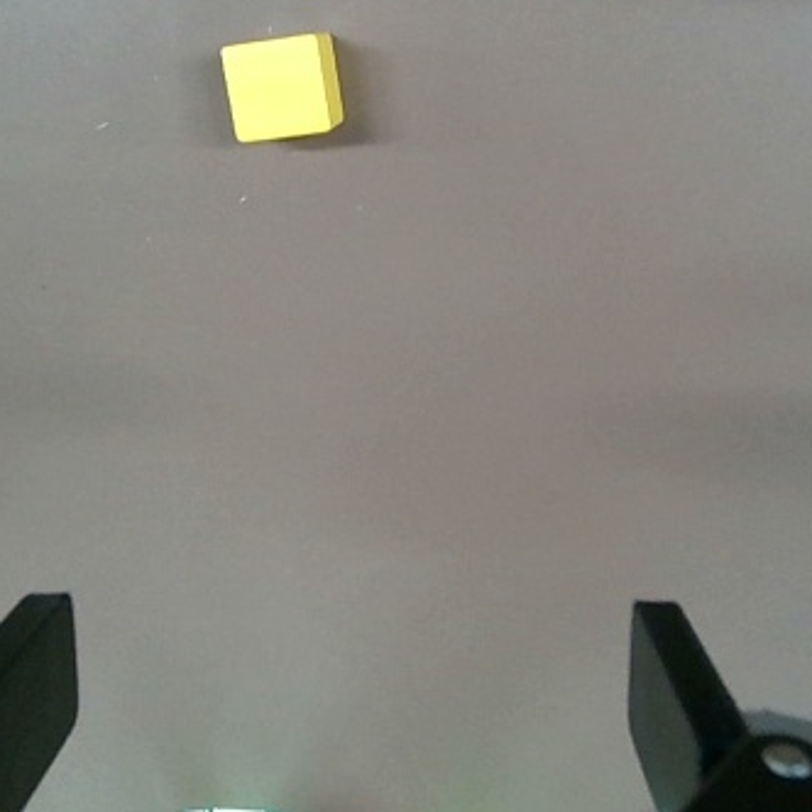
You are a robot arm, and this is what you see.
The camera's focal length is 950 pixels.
**Question:** How big is the gap between the gripper tips and the yellow block at (284, 94) in centimetres? Reply in plain English.
**Answer:** 35.2cm away.

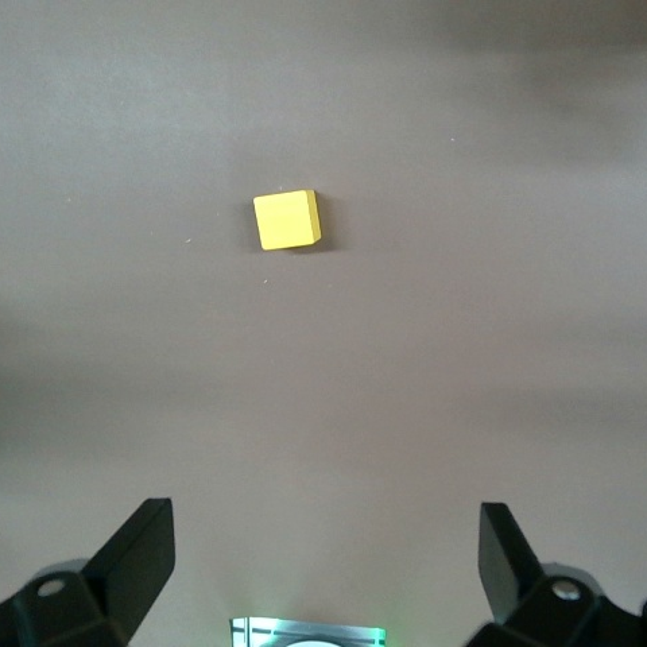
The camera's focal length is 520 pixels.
**Question:** How big is the gap between the gripper tips and the yellow block at (289, 223) in centimetres? Reply in plain English.
**Answer:** 35.3cm away.

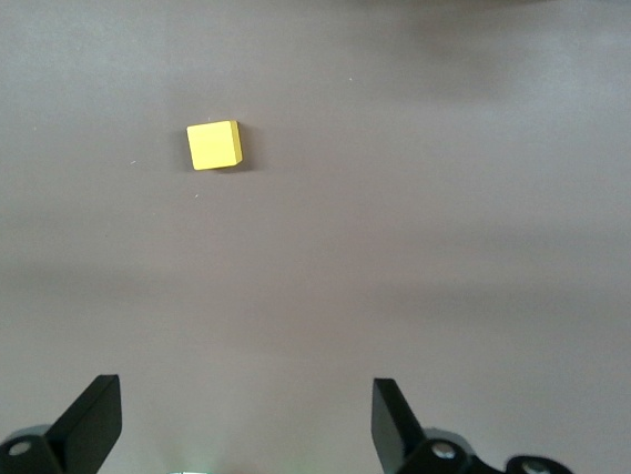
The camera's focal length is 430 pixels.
**Question:** How big is the gap between the gripper tips and the yellow block at (215, 147) in centimetres? Reply in plain English.
**Answer:** 35.2cm away.

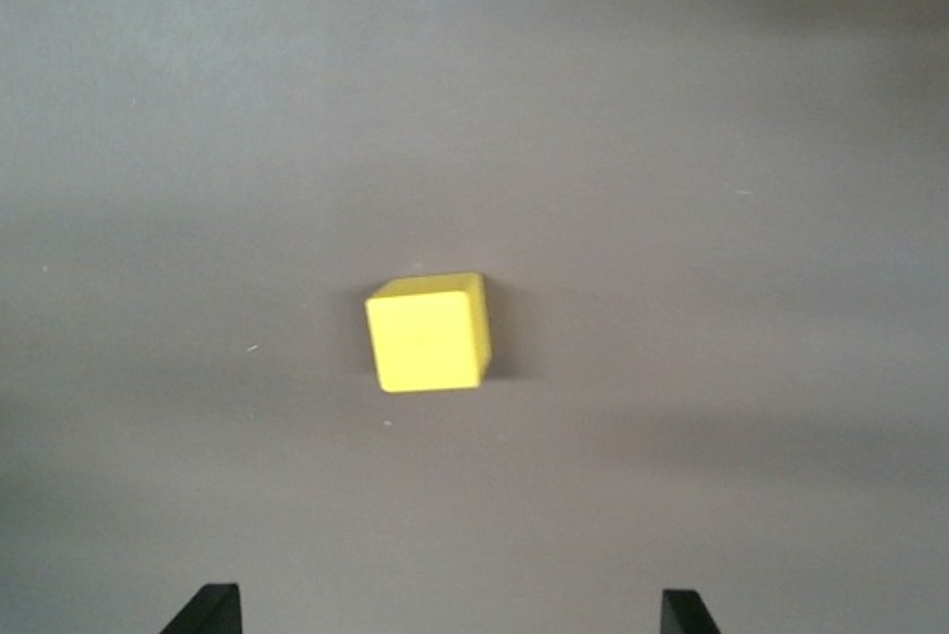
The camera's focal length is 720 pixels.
**Question:** How big is the gap between the gripper tips and the yellow block at (429, 320) in centimetres? Reply in plain English.
**Answer:** 20.0cm away.

